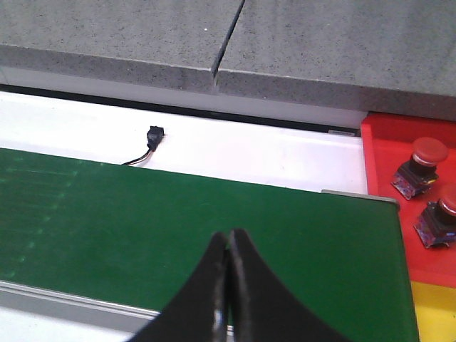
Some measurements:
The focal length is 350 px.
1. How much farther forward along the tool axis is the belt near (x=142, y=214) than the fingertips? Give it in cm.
21.2 centimeters
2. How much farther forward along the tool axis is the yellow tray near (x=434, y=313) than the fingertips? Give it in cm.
18.1 centimeters
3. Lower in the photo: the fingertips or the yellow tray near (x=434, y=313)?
the yellow tray near (x=434, y=313)
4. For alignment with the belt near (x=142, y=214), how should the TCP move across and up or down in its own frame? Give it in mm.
88 millimeters to the left and 100 millimeters down
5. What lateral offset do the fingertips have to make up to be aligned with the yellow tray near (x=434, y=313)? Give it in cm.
20.4 centimeters to the right
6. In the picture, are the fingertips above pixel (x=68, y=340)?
yes
